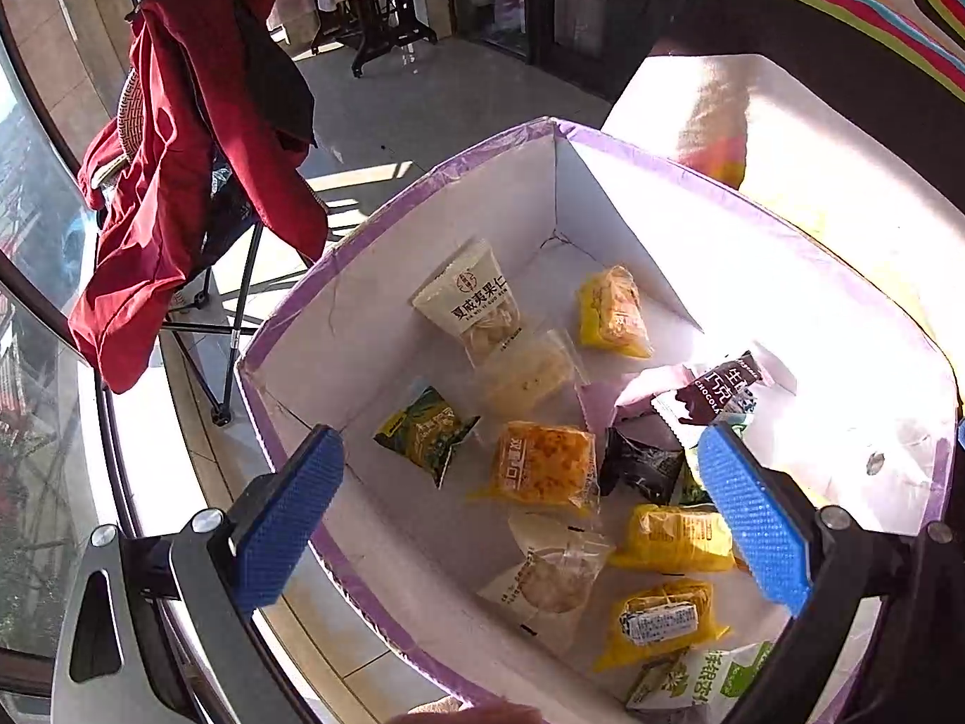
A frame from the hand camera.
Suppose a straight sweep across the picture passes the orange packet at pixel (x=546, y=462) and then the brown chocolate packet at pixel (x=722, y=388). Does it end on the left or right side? right
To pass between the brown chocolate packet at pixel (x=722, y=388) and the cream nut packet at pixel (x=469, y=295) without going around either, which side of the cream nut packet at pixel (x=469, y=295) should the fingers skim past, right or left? right
